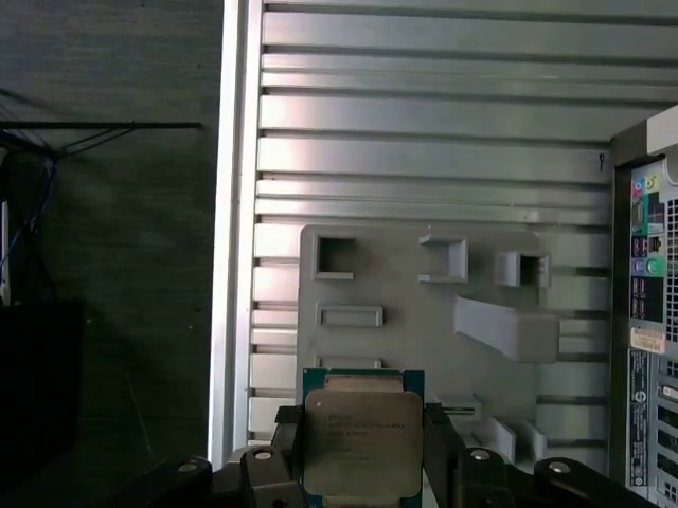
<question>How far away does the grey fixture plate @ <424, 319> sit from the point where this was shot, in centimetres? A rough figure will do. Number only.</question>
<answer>38</answer>
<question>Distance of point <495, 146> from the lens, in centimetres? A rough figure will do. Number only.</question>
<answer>39</answer>
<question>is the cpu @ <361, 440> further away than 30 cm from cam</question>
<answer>No</answer>
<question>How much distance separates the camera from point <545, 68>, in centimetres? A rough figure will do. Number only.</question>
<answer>39</answer>
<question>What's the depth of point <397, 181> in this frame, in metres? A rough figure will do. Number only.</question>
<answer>0.39</answer>
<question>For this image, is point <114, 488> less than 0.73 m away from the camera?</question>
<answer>No</answer>
